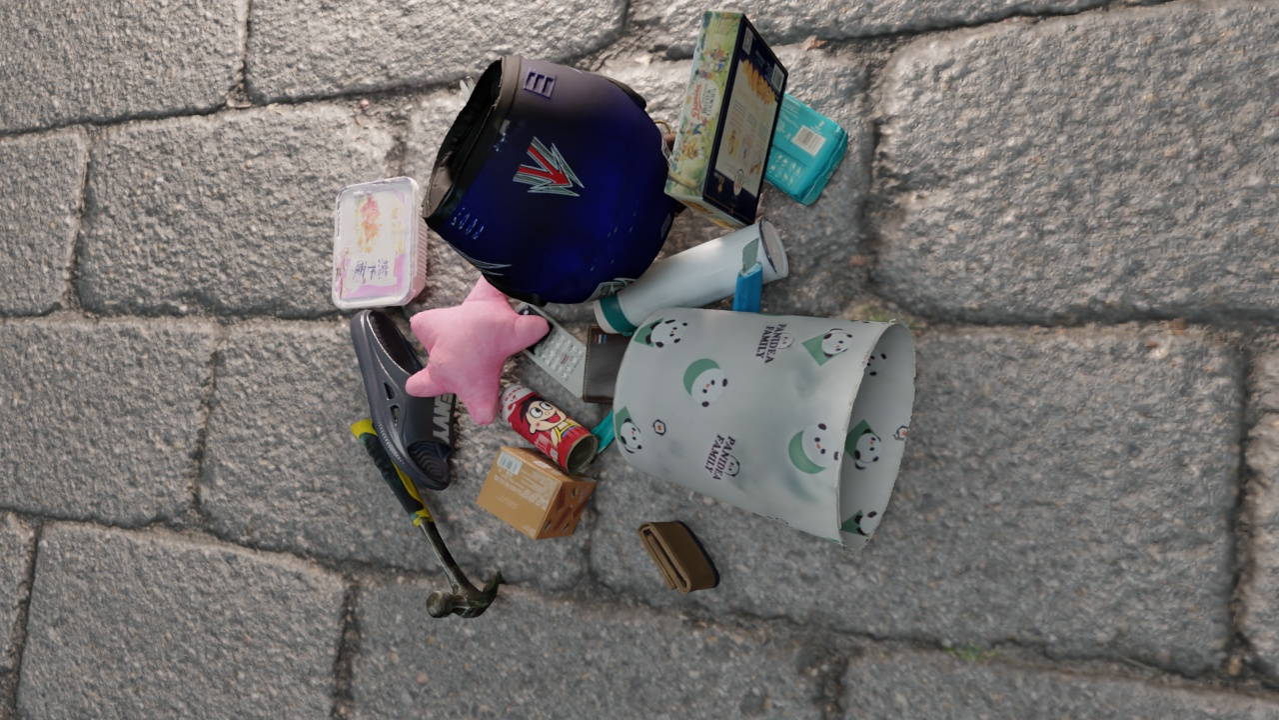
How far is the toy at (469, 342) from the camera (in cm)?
114.5
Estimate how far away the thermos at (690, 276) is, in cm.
102.9
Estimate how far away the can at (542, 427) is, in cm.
112.2
